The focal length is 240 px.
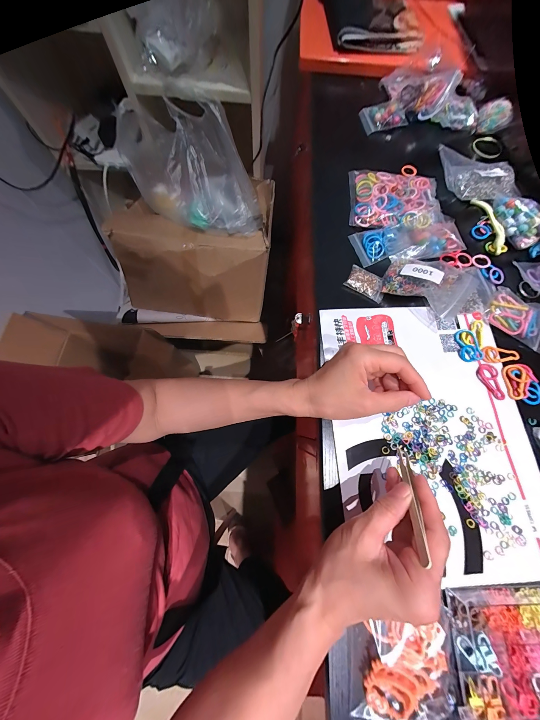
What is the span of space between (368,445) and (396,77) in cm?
66.1

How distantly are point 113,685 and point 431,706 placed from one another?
0.278 metres

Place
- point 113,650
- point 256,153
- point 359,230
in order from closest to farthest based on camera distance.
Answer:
point 113,650 → point 359,230 → point 256,153

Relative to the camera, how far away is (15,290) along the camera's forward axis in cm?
76.9

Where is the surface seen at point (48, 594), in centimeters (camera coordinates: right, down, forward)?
(-15.3, 16.2, 16.3)

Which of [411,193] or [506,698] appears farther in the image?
[411,193]

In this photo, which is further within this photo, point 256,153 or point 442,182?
point 256,153

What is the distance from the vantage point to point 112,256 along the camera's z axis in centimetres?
88.7

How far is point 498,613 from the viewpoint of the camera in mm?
240

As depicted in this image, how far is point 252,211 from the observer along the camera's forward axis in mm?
647

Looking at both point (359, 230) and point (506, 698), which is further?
point (359, 230)

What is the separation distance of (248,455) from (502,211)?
2.080 ft

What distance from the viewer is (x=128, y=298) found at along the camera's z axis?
834 mm

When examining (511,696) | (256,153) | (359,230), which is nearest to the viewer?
(511,696)

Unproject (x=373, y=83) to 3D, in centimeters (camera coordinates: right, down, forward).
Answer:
(20.6, -54.9, 46.7)

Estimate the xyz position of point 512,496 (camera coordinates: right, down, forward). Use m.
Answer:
(0.280, 0.158, 0.272)

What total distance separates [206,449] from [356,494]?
31.9 cm

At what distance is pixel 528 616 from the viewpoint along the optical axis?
0.238m

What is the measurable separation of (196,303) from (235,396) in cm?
57.7

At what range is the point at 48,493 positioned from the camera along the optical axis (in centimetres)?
18.8

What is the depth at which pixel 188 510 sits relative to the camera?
0.388 meters

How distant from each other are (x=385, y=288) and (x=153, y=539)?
1.382 feet

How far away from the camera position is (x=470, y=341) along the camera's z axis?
0.322m
